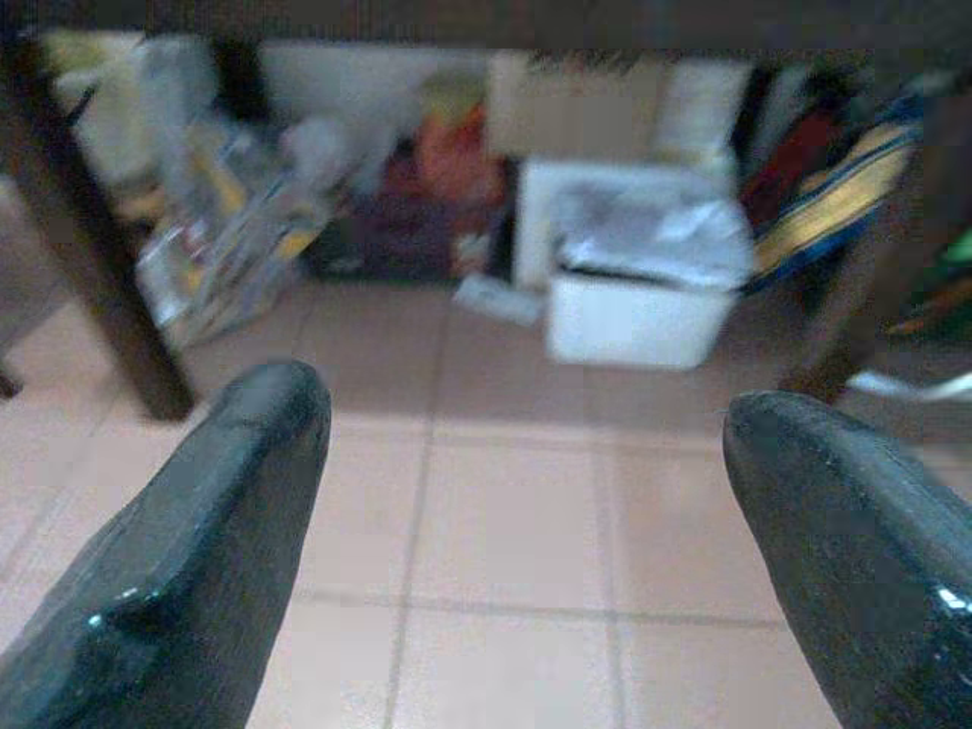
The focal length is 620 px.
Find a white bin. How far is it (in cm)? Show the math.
Position in the image: (623, 322)
Opposite edges: (549, 315), (718, 335)
Apparent span = sqrt((718 - 549)**2 + (335 - 315)**2) = 170 px
Physical span ~ 28.7 cm
Distance = focal length * physical span / apparent span = 620 * 28.7 / 170 = 104.7 cm
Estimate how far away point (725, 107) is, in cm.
104.6
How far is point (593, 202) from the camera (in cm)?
103.5
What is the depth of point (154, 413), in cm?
98.9
